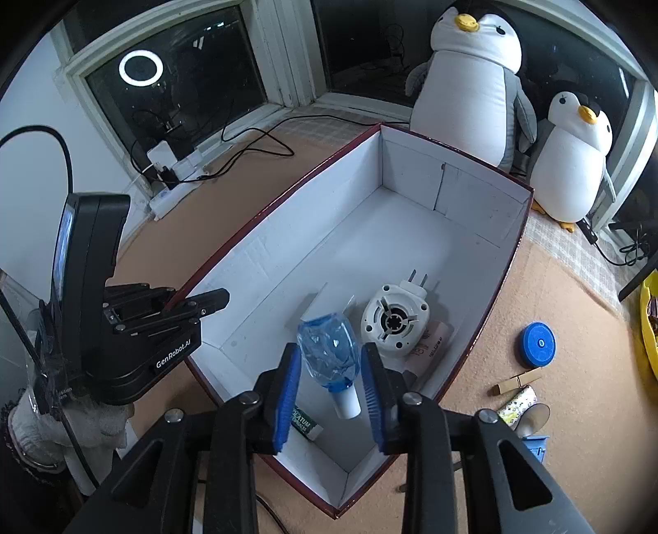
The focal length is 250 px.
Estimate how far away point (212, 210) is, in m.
0.37
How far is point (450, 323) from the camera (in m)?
0.24
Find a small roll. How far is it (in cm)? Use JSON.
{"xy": [518, 405], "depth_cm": 17.5}
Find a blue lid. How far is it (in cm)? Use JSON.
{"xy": [538, 344], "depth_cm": 19.7}
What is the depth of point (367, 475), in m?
0.11
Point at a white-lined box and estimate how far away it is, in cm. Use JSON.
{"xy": [411, 230], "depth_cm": 29.6}
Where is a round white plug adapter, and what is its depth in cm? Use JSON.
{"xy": [395, 325], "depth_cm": 20.6}
